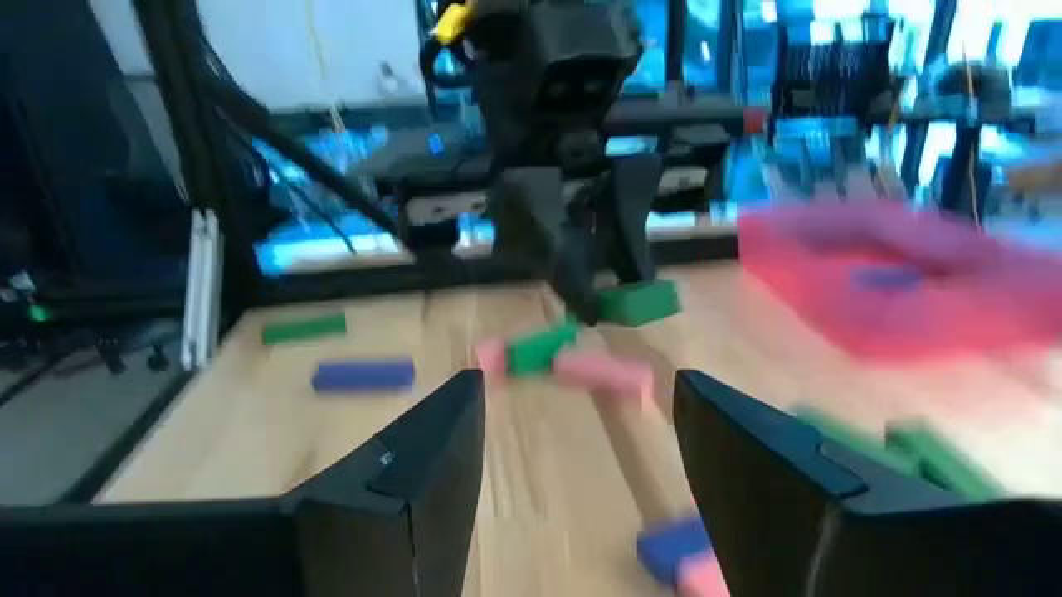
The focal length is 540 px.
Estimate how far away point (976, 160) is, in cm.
277.9
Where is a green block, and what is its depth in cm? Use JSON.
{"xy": [296, 330], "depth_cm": 50.1}
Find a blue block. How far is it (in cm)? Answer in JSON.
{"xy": [672, 541], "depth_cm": 25.8}
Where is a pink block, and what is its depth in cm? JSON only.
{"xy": [591, 370], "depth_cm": 40.8}
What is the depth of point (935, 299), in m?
0.393
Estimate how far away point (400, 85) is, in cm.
275.3
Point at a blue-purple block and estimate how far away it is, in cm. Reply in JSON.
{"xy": [385, 373], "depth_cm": 41.6}
